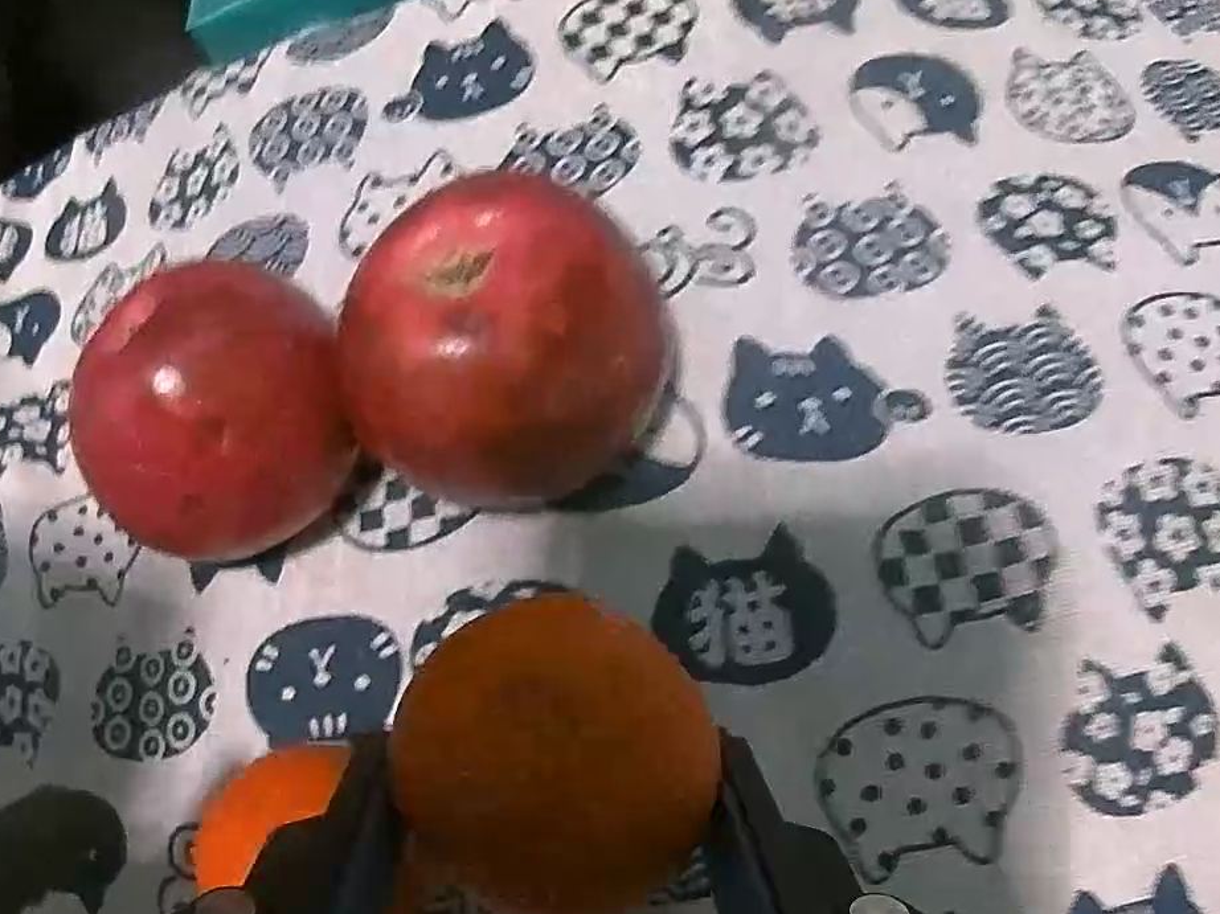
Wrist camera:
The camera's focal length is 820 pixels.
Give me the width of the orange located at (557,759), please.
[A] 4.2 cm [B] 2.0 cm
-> [A]
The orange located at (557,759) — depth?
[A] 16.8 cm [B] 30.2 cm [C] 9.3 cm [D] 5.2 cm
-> [C]
